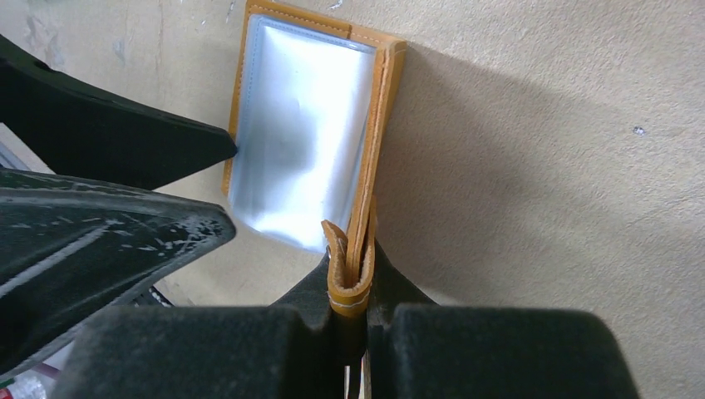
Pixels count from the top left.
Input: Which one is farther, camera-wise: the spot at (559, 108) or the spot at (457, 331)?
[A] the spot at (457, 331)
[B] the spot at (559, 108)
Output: B
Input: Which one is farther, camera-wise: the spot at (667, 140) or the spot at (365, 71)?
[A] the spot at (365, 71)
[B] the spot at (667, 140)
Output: A
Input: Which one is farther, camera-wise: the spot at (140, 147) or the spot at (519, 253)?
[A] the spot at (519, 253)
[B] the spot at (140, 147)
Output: B
